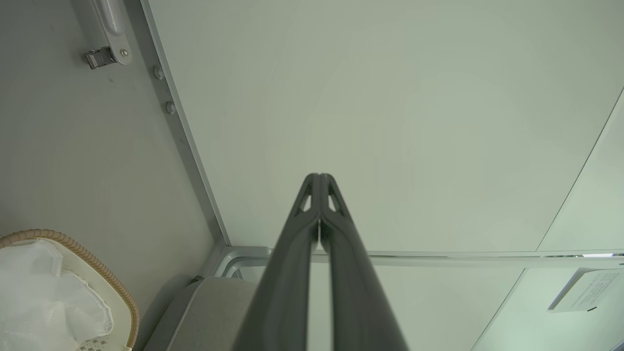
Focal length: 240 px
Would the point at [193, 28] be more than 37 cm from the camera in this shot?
Yes
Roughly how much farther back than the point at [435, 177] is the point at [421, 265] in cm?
17 cm
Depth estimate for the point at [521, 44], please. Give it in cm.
48 cm
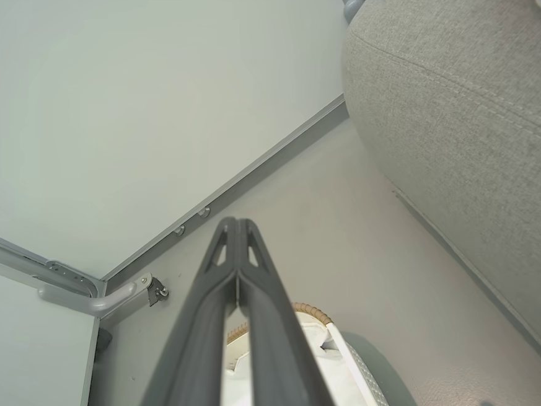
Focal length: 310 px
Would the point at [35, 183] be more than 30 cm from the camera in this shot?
Yes
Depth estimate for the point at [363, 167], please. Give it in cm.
67 cm
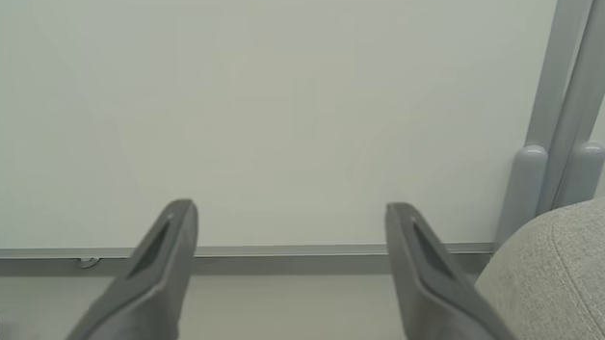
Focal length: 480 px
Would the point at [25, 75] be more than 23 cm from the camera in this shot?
Yes
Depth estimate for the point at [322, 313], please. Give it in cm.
71 cm
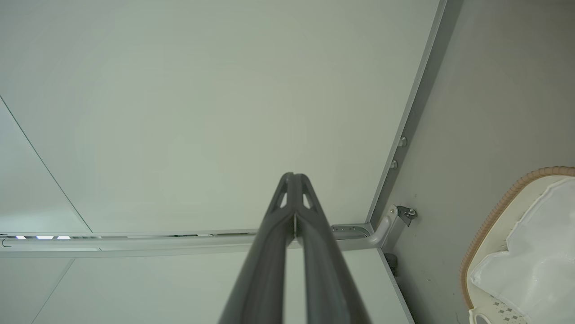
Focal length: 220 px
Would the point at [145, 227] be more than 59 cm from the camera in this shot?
Yes
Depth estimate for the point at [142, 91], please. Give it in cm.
57 cm
